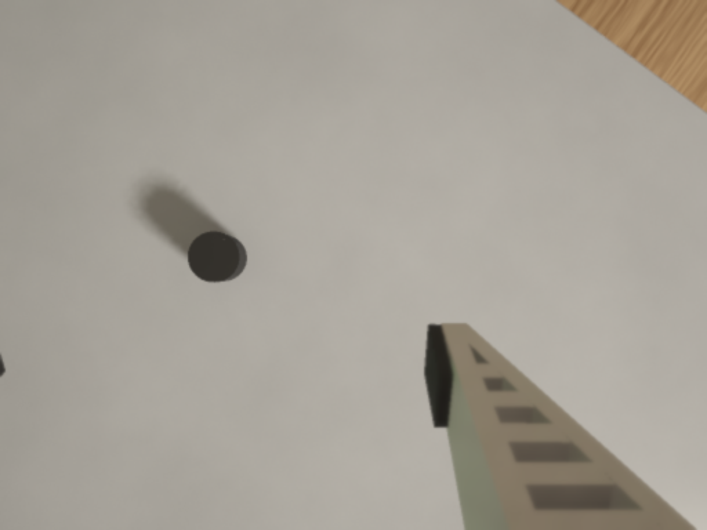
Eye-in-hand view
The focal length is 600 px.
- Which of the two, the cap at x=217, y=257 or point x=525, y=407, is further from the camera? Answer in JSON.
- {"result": "cap at x=217, y=257"}
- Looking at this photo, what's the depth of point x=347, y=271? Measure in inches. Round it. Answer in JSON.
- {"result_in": 11}
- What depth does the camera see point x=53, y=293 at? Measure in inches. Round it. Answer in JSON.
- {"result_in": 10}
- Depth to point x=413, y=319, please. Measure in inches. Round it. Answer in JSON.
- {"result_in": 11}
